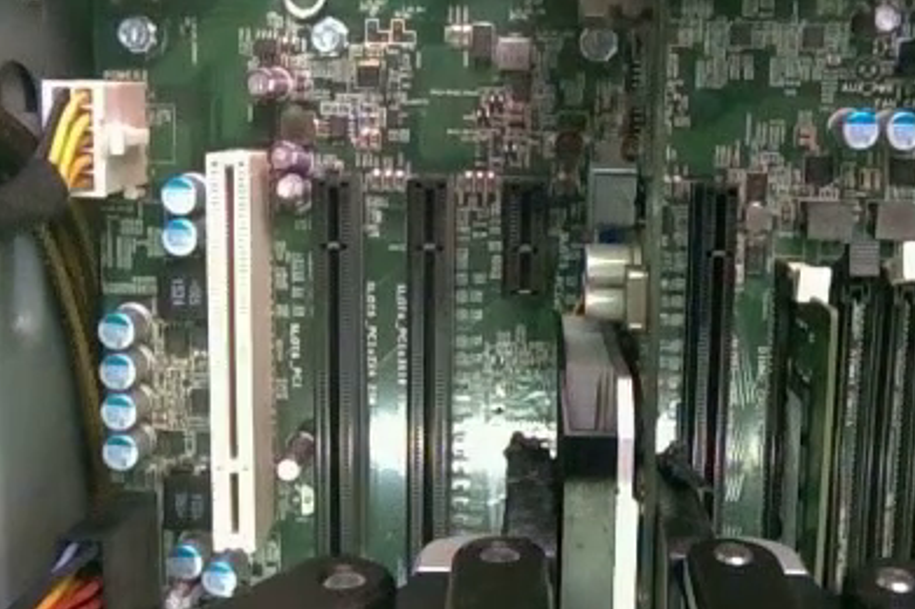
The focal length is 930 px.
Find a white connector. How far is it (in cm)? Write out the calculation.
Location: (118, 137)
Endpoints: (94, 80), (94, 195)
Apparent size = 195 - 80 = 115 px
True size: about 2.2 cm
Distance from the camera = focal length * true size / apparent size = 930 * 2.2 / 115 = 17.8 cm
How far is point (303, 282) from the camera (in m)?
0.20
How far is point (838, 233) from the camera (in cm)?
20.0
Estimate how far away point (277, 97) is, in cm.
19.9
